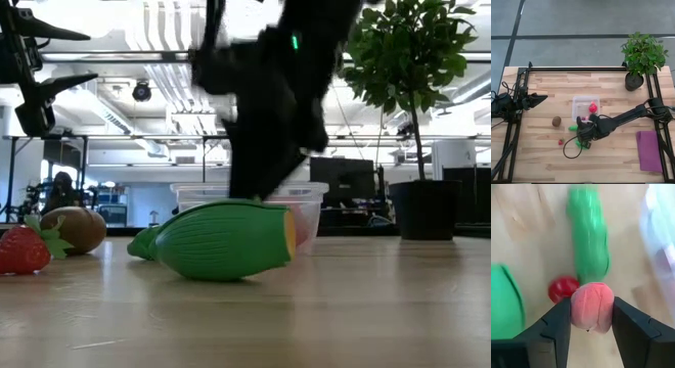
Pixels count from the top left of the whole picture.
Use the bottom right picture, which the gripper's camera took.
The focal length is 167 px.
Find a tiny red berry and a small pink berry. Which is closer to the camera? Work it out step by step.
Tiny red berry: pixel (563, 288), depth ≈ 13.5 cm
Small pink berry: pixel (590, 306), depth ≈ 9.4 cm
Depths: 9.4 < 13.5
Answer: small pink berry
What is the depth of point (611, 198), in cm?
15.9
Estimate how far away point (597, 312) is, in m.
0.09
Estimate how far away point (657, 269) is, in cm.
15.6
